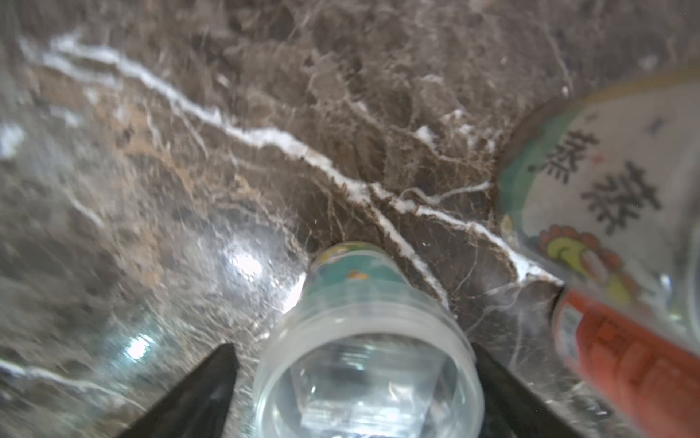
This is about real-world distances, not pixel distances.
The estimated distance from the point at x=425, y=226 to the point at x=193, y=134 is 4.7 in.
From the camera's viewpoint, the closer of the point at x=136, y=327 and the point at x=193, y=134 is the point at x=193, y=134.
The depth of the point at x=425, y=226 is 5.0 in.
